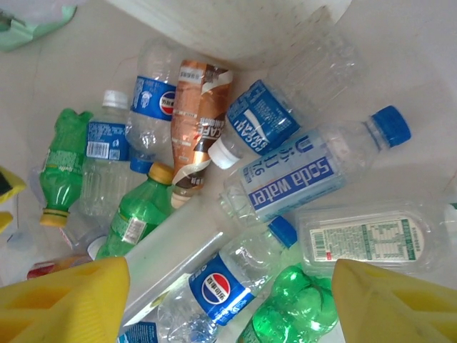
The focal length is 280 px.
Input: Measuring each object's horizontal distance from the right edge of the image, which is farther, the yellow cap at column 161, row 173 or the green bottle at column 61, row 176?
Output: The green bottle.
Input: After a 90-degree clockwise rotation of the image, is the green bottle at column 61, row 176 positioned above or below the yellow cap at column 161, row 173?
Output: Above.
